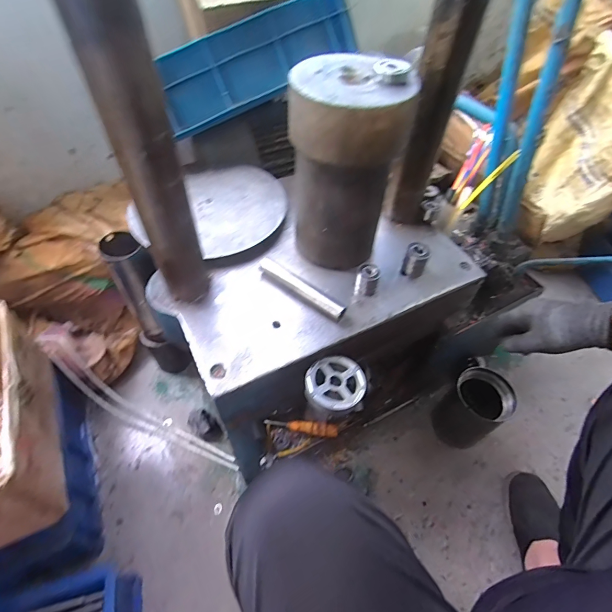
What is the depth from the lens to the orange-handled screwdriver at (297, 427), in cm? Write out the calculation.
Edge pixels: (264, 423), (339, 431)
Real size parallel to the image plane ≈ 17.0 cm
Size in pixels = √((339 − 264)² + (431 − 423)²) = 75 px
Focal length ≈ 370 px
Distance from the camera = focal length × real size / size in pixels = 370 × 17.0 / 75 = 83.9 cm
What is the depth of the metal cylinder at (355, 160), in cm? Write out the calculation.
Edge pixels: (347, 53), (347, 270)
Real size parallel to the image plane ≈ 30.3 cm
Size in pixels = 270 − 53 = 217 px
Distance from the camera = focal length × real size / size in pixels = 370 × 30.3 / 217 = 51.7 cm
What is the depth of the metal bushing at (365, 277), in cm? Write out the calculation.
Edge pixels: (370, 263), (363, 296)
Real size parallel to the image plane ≈ 5.1 cm
Size in pixels = √((370 − 363)² + (296 − 263)²) = 34 px
Distance from the camera = focal length × real size / size in pixels = 370 × 5.1 / 34 = 55.5 cm
